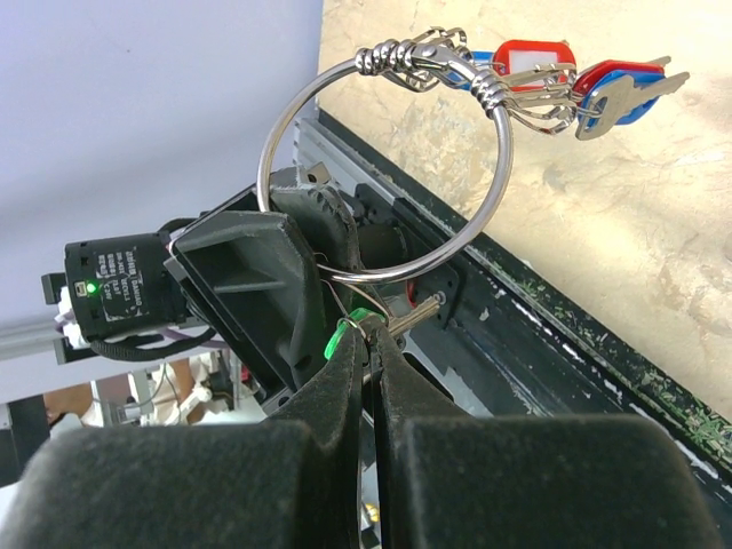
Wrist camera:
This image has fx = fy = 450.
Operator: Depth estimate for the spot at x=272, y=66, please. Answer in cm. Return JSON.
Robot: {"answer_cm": 59.0}
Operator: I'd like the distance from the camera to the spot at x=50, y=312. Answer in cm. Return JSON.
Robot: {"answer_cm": 65.4}
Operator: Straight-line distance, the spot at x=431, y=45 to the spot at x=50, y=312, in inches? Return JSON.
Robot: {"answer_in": 28.4}
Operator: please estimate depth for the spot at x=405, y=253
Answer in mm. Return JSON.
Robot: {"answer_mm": 459}
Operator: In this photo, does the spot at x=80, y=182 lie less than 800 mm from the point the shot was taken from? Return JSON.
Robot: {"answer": true}
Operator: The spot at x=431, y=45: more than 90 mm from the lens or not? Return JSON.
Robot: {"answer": true}
